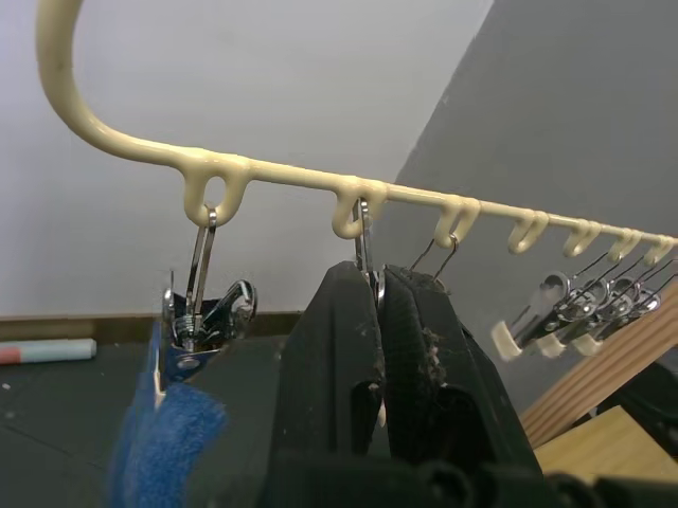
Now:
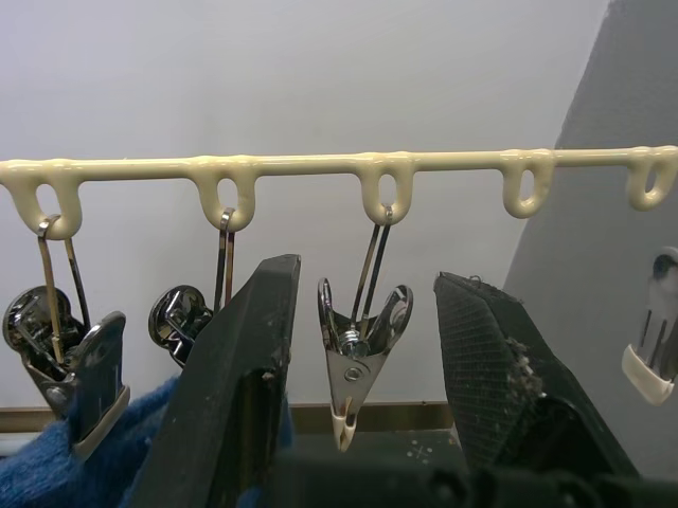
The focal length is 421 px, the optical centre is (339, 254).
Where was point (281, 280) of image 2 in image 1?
on the gripper
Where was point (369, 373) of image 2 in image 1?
moved
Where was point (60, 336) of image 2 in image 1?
moved
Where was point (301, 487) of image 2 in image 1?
on the gripper
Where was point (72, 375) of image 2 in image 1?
moved
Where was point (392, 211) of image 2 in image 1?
moved
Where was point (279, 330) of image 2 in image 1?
on the gripper
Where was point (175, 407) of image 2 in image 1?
on the gripper
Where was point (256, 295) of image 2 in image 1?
on the gripper
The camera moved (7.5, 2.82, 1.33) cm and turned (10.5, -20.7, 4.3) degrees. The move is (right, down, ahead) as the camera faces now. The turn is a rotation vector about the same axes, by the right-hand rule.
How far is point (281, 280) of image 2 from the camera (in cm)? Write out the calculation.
In image 1: it moves with the camera, so can't triangulate
Depth by eye ≈ 8.3 cm
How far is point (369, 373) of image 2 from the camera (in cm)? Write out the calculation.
In image 1: it moved, so can't triangulate
Depth by eye ≈ 17.1 cm
